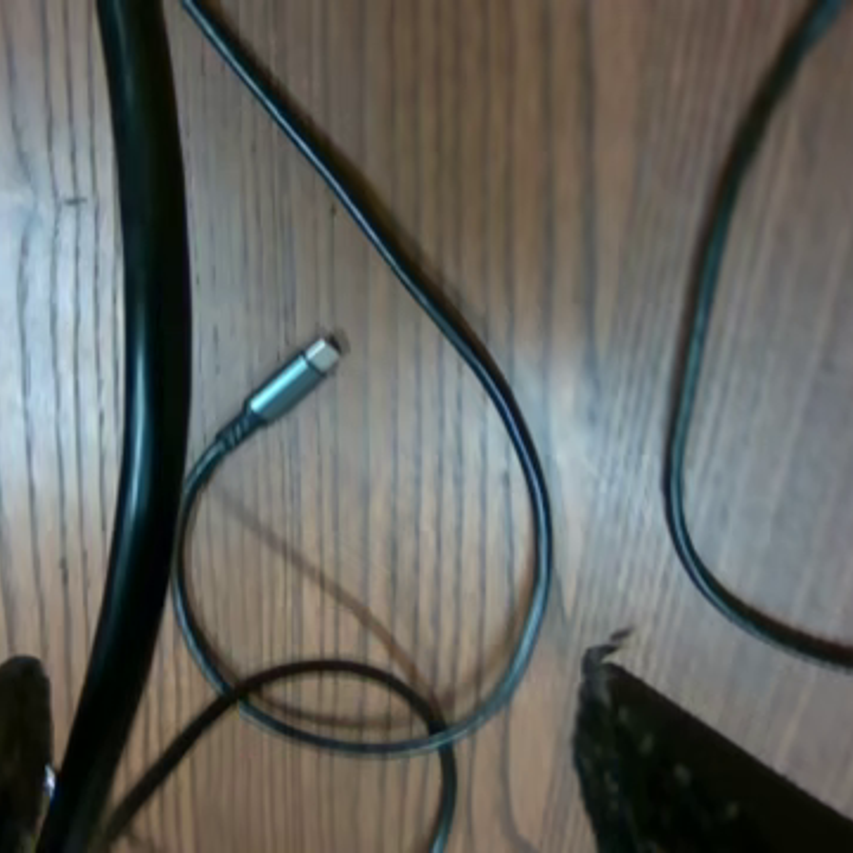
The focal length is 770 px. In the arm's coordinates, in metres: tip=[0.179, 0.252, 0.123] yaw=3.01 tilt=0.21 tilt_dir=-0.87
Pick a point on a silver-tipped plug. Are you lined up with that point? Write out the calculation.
Silver-tipped plug: at (302, 375)
Where the gripper would land: (385, 408)
Offset right in the image ~ -0.023 m
Offset up in the image ~ 0.009 m
Image right, in the arm's axes = (cos(yaw), sin(yaw)) = (cos(3.01), sin(3.01)) = (-0.991, 0.131)
Image up, in the arm's axes = (-sin(yaw), cos(yaw)) = (-0.131, -0.991)
Move = offset right * image right + offset up * image up = -0.023 * (-0.991, 0.131) + 0.009 * (-0.131, -0.991) = (0.022, -0.012) m
New position = tip + move = (0.179, 0.252) + (0.022, -0.012) = (0.201, 0.240) m
Distance to move = sqrt(0.022**2 + (-0.012)**2) = 0.025 m
Lined up (within 0.02 m)? 0.025 >= 0.02, so no
